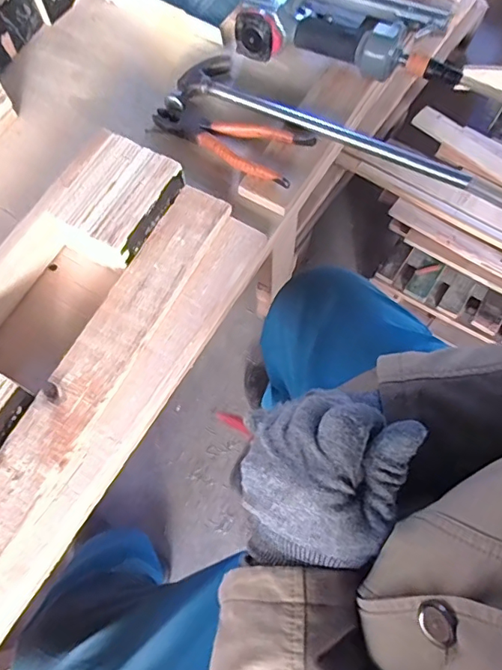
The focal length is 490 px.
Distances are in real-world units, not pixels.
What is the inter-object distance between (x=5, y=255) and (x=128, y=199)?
132mm

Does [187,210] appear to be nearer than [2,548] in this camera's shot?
No

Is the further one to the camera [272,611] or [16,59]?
[16,59]

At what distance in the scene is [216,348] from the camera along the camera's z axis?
1.123 meters

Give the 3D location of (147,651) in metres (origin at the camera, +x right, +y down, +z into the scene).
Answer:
(-0.098, 0.300, 0.449)

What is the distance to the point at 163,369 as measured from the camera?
47.6cm

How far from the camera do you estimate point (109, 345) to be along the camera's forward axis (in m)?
0.471

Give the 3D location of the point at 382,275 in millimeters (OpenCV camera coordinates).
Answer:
(287, -129, 1074)

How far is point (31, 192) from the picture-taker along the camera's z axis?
582 millimetres

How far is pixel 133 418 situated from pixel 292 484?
224 millimetres

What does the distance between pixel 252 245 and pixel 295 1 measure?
346mm

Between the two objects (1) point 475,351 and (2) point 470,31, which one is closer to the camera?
(1) point 475,351

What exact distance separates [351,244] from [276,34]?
0.693m

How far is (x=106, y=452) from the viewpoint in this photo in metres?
0.447

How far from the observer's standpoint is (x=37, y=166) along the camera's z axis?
596mm

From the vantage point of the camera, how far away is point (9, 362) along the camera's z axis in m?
0.499

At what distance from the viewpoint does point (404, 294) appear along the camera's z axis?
1070 mm

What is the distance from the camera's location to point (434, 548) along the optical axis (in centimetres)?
24.9

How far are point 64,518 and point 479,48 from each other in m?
1.658

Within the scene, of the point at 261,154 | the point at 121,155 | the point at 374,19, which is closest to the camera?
the point at 121,155

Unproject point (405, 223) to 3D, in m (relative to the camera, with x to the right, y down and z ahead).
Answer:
(0.332, -0.237, 1.062)

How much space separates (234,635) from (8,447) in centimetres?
26.8

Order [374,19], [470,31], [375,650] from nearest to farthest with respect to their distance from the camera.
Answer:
[375,650] < [374,19] < [470,31]
